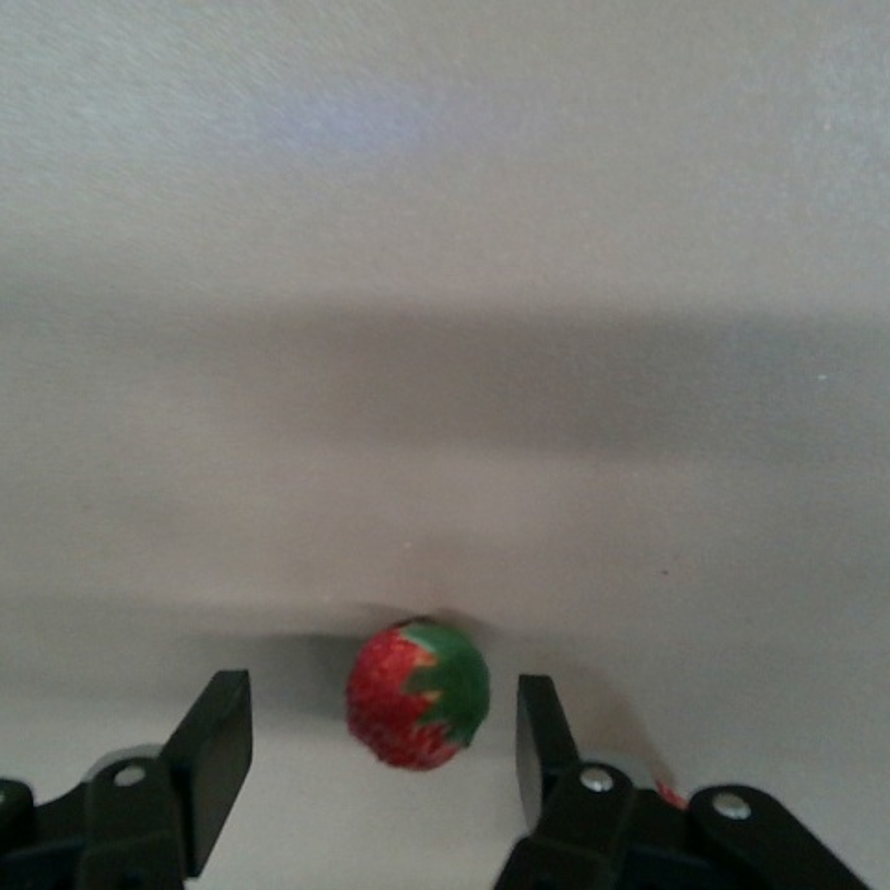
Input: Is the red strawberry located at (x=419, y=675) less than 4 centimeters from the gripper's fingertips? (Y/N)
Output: Y
